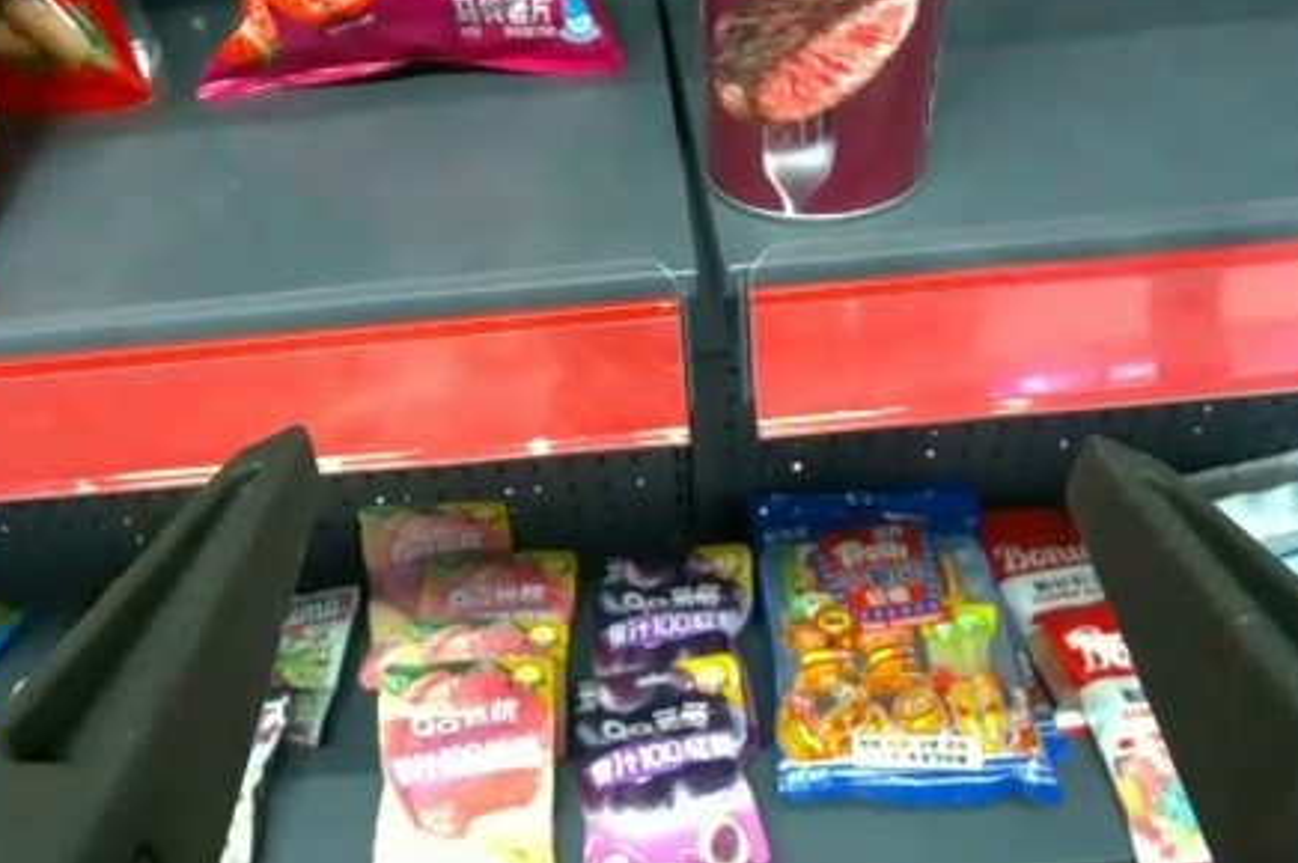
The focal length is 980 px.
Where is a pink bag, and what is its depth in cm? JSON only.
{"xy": [346, 19], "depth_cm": 36.5}
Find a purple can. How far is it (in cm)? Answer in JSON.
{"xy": [823, 22], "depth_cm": 24.1}
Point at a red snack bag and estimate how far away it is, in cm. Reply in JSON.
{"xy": [69, 49], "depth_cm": 38.6}
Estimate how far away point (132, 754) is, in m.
0.075
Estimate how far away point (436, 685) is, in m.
0.624
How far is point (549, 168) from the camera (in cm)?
31.5
